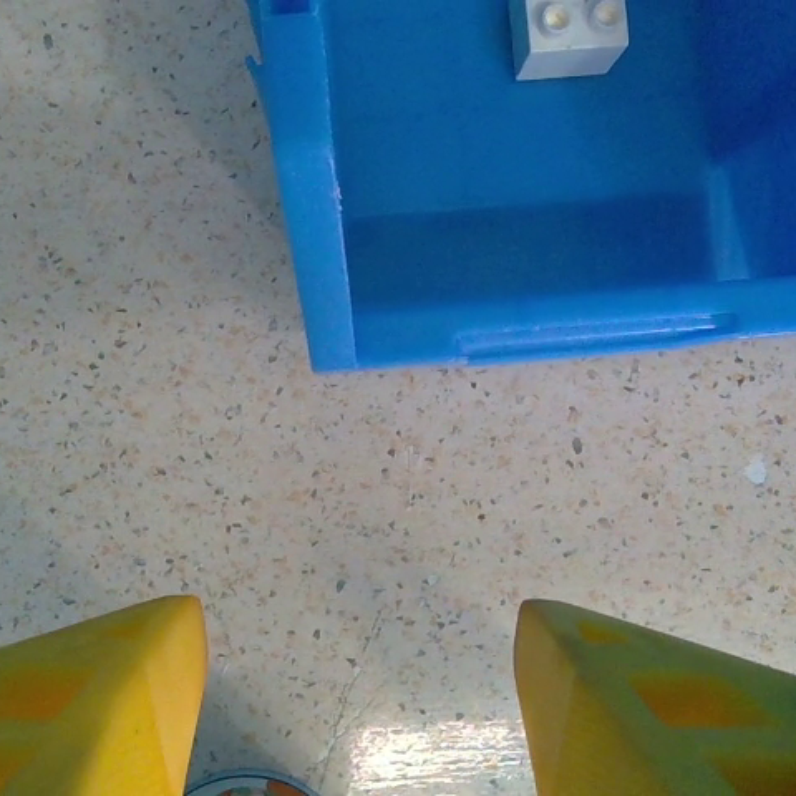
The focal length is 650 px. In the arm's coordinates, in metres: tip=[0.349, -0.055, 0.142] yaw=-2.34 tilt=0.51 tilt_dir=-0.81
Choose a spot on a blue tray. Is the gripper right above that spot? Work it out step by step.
Blue tray: pixel (684, 198)
Where the gripper would land: (351, 512)
Error right in the image ≈ 0.114 m
Error up in the image ≈ 0.109 m
Image right, in the arm's axes = (cos(yaw), sin(yaw)) = (cos(-2.34), sin(-2.34)) = (-0.696, -0.718)
Image up, in the arm's axes = (-sin(yaw), cos(yaw)) = (0.718, -0.696)
Move = error right × image right + error up × image up = 0.114 × (-0.696, -0.718) + 0.109 × (0.718, -0.696) = (-0.001, -0.158) m
Target = tip + move = (0.349, -0.055) + (-0.001, -0.158) = (0.348, -0.213) m
Distance to move = √((-0.001)² + (-0.158)²) = 0.158 m
Lined up (within 0.02 m)? 0.158 ≥ 0.02, so no
